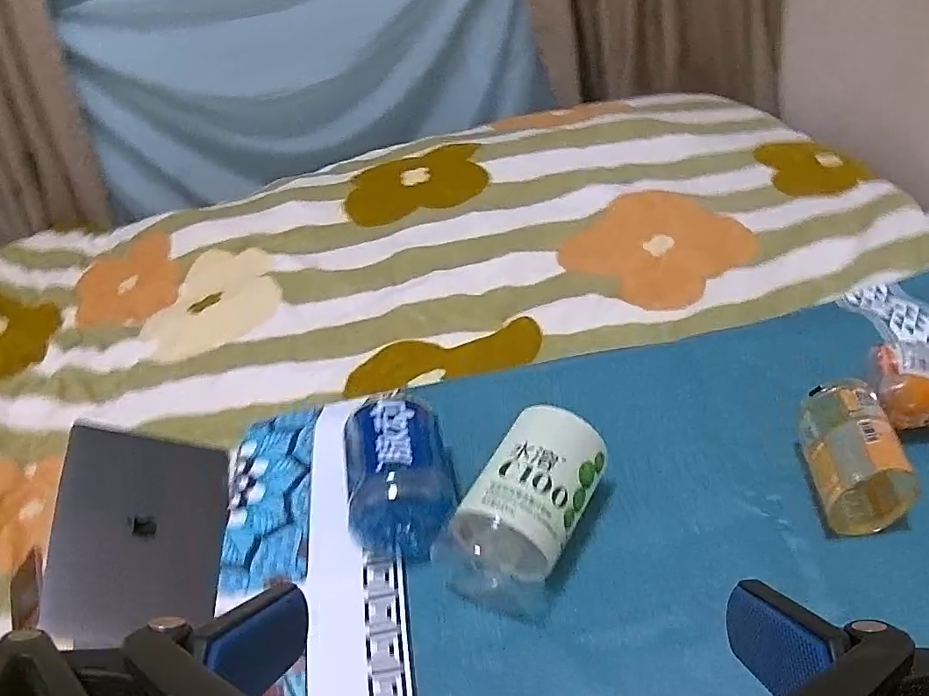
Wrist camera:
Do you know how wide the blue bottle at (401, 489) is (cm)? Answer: About 6.1 cm across.
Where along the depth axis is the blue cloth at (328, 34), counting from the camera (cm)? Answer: Roughly 125.1 cm.
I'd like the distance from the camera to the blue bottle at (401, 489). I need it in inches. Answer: The camera is 14.1 in from the blue bottle at (401, 489).
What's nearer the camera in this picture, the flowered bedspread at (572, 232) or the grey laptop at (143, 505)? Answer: That would be the grey laptop.
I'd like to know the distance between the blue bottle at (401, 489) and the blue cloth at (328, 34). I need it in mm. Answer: My estimate is 1361 mm.
